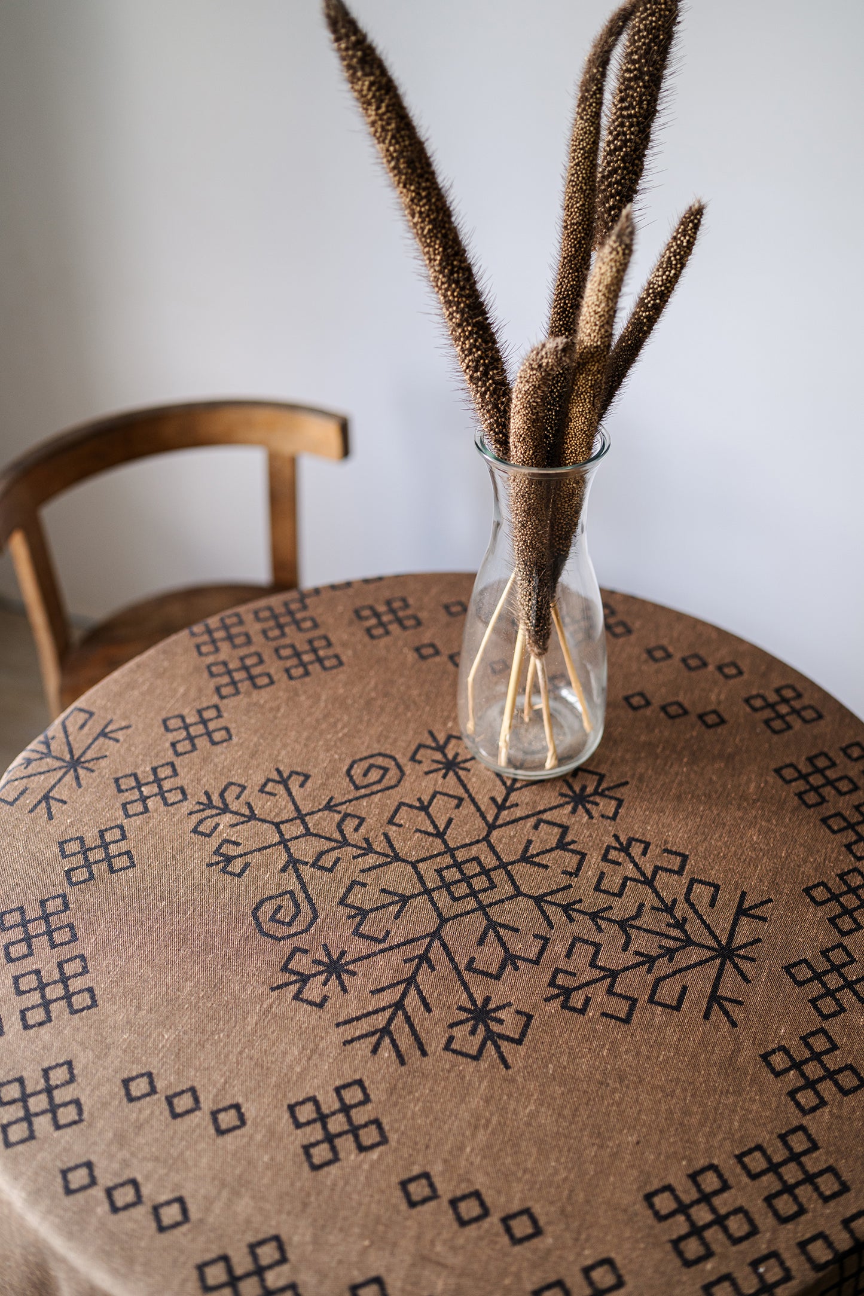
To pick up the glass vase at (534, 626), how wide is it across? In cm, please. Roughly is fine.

Approximately 10 centimeters.

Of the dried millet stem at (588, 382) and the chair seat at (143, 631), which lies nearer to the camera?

The dried millet stem.

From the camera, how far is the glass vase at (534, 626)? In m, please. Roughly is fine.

Approximately 1.12 meters.

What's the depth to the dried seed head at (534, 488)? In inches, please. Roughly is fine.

Approximately 41 inches.

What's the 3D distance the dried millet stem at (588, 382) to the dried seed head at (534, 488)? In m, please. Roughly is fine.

Approximately 0.08 meters.

